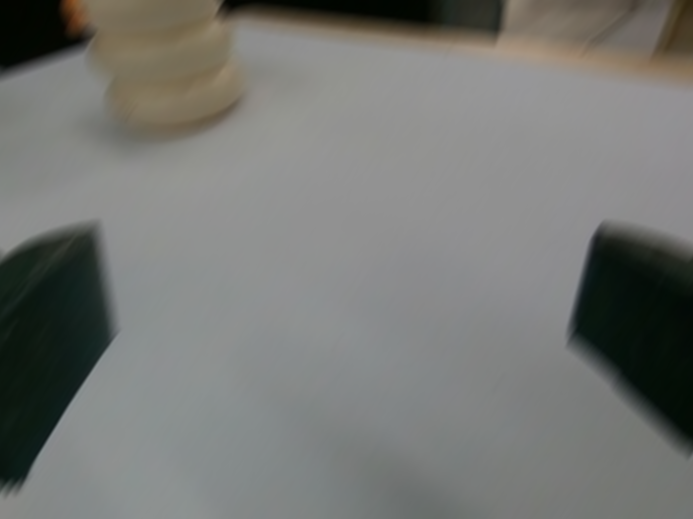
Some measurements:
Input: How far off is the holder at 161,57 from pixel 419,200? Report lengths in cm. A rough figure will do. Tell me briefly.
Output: Roughly 19 cm.
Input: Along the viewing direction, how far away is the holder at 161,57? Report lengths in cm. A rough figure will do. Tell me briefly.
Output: Approximately 29 cm.
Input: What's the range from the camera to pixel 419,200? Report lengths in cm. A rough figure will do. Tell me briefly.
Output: The camera is 25 cm from pixel 419,200.
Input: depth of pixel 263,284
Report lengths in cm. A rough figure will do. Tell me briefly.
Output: That's 21 cm.
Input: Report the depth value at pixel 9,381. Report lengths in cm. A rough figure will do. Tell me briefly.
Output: 6 cm.
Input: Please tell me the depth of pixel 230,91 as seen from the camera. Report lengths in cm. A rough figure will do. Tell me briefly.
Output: Close to 34 cm.
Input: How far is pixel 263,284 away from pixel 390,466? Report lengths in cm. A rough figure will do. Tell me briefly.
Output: roughly 10 cm
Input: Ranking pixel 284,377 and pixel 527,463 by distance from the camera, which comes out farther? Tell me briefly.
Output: Pixel 284,377 lies farther out.
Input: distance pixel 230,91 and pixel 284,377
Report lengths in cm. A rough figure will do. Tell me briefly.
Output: About 24 cm apart.
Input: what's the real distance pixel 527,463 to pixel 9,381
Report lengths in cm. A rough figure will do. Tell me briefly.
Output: The distance is about 14 cm.
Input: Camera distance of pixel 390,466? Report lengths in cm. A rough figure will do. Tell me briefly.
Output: Estimated at 14 cm.
